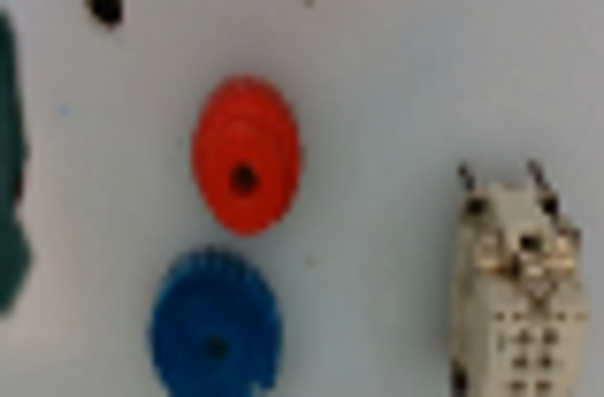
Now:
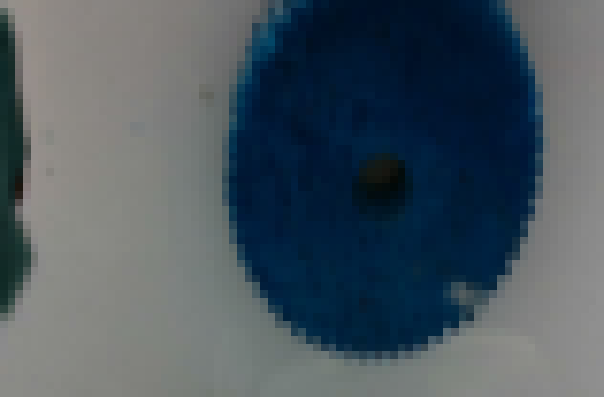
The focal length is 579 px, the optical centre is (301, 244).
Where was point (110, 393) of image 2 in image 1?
[389, 324]
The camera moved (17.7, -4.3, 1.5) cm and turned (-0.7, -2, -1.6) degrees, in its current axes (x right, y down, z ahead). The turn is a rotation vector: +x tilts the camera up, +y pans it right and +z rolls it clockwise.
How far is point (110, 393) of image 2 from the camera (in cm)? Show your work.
Match in image 1: (389, 324)
Lens distortion: too large to triangulate
Depth by eye: about 32.7 cm
